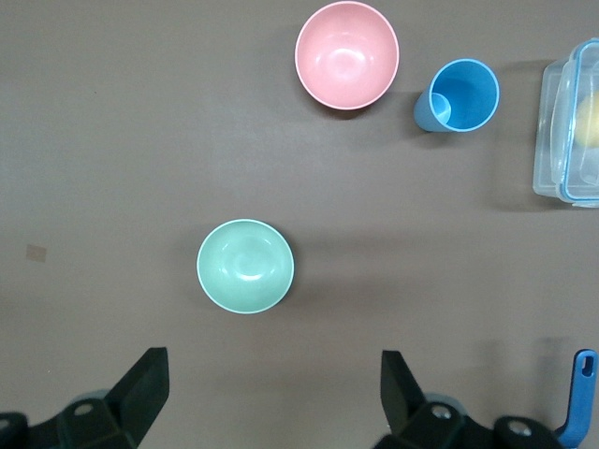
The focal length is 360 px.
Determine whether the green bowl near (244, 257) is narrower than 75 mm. No.
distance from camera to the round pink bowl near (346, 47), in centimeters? 50 cm.
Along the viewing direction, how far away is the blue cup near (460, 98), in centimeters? 49 cm.
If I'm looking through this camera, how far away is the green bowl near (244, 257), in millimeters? 547 mm.
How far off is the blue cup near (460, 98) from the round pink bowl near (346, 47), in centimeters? 17 cm.
